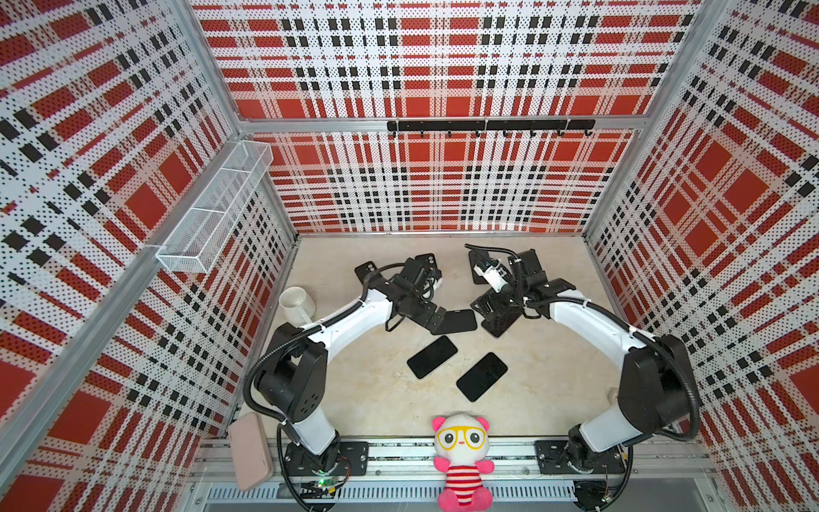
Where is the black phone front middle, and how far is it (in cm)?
(442, 349), 93.0 cm
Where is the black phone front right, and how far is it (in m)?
(485, 374), 0.877 m
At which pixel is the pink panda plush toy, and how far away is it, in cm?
(462, 441), 70.4 cm
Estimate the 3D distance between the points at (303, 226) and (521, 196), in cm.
85.0
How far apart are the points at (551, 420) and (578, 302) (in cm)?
42.1
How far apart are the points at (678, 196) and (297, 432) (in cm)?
105.0
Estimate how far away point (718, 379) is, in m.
0.723
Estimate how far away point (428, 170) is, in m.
1.075
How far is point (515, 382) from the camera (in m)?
0.878
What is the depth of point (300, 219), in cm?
122.2
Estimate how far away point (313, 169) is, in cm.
104.8
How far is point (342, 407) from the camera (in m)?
0.837
